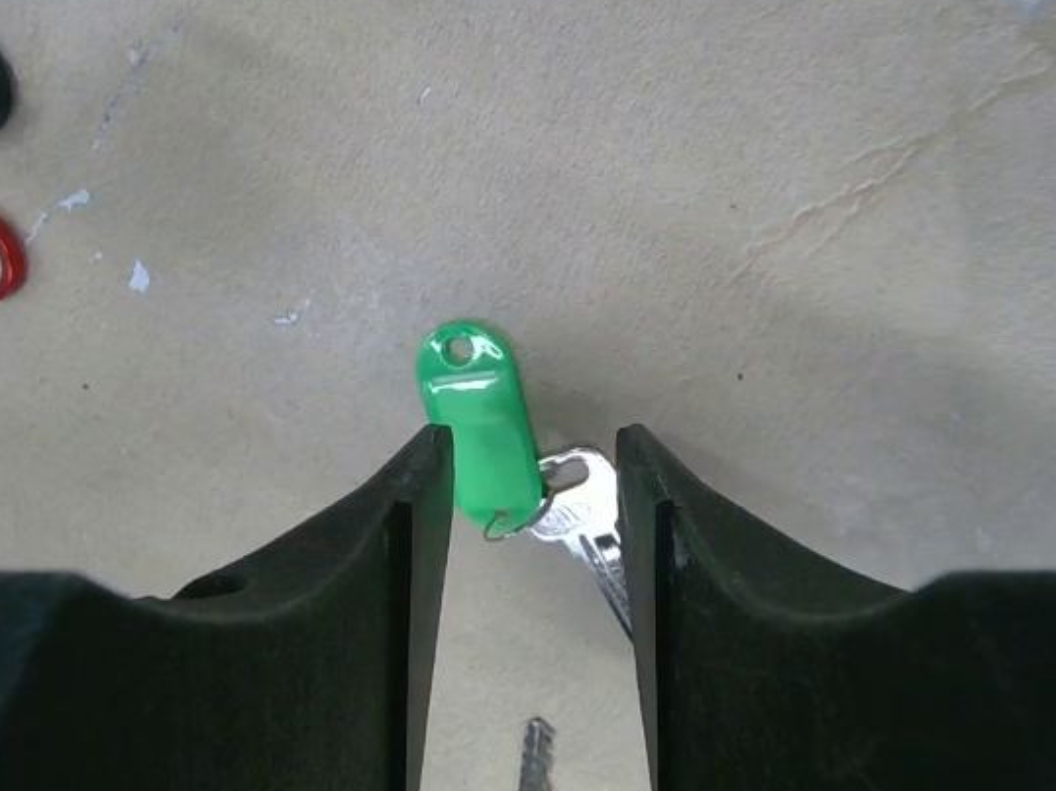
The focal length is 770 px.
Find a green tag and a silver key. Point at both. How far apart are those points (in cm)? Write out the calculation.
Green tag: at (468, 373), depth ≈ 16.4 cm
Silver key: at (580, 517), depth ≈ 17.4 cm
Offset across the image ≈ 4.1 cm
Depth offset = 17.4 - 16.4 = 1.0 cm
Distance = √(offset across the image² + depth offset²) = √(4.1² + 1.0²) = 4.2 cm
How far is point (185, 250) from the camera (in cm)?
17.2
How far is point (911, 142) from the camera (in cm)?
13.6
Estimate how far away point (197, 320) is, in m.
0.177
